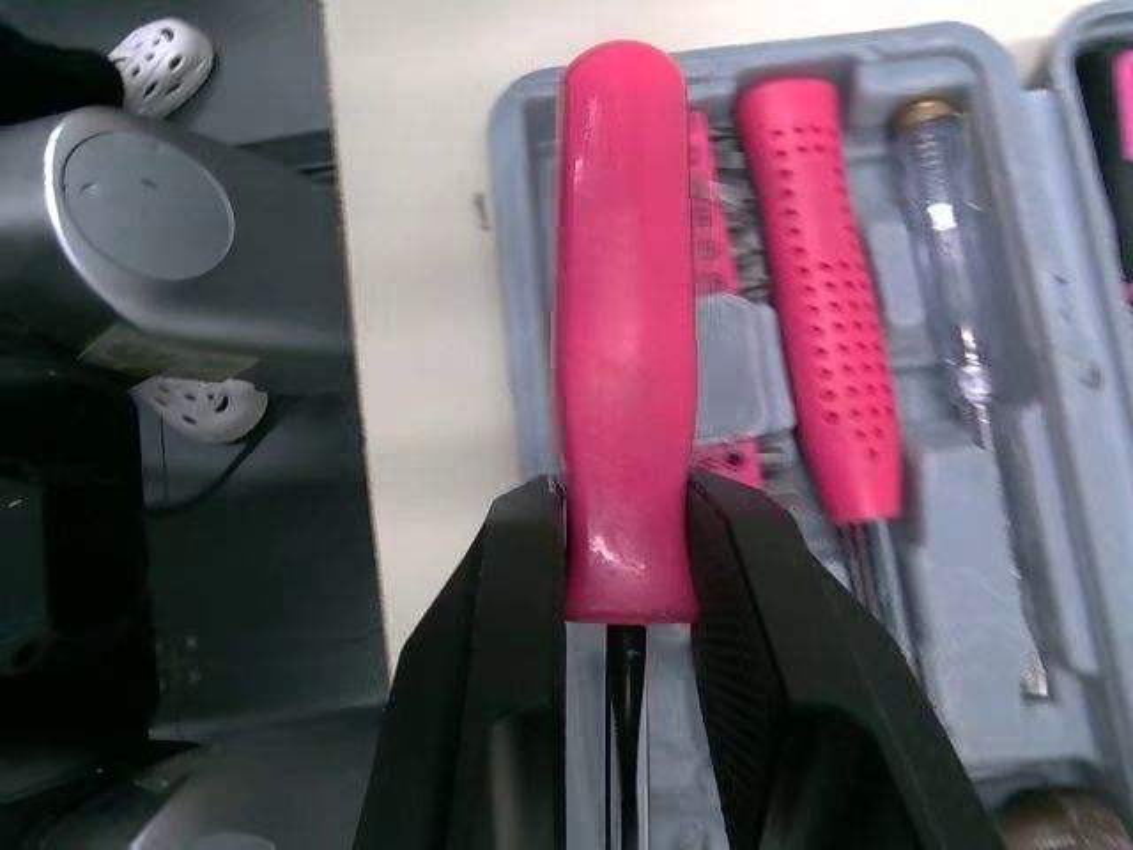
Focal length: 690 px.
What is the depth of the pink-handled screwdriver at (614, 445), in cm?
9.1
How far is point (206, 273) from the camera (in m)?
0.247
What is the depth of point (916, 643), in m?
0.139
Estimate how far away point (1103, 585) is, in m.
0.133
